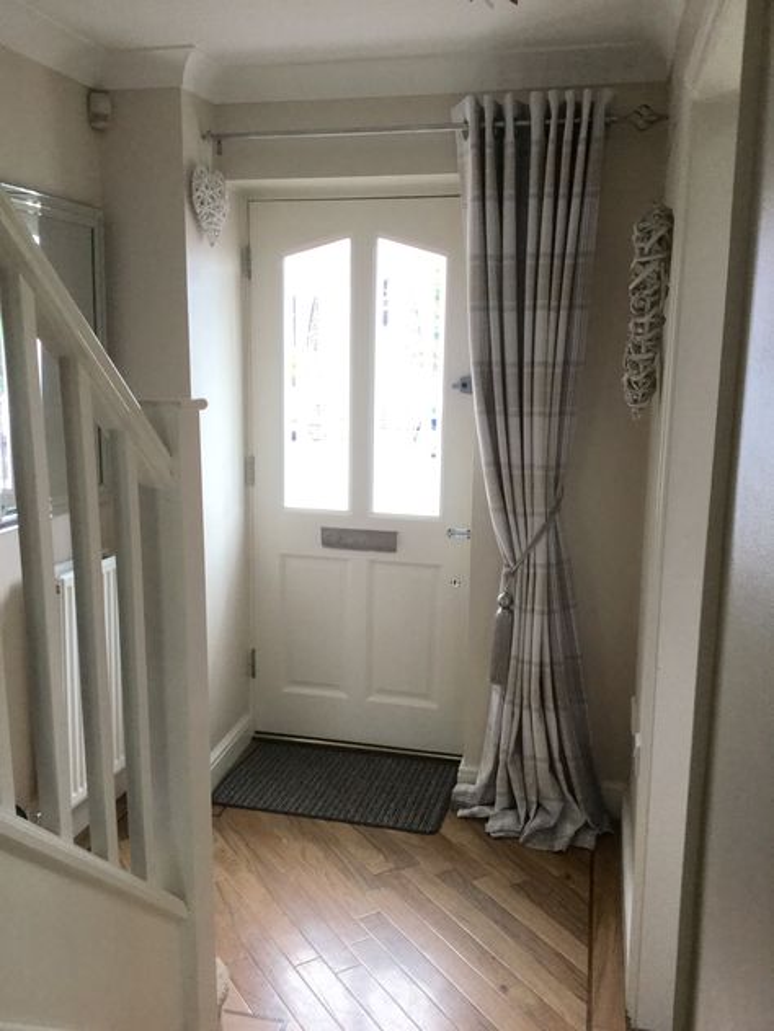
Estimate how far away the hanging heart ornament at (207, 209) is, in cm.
299.0
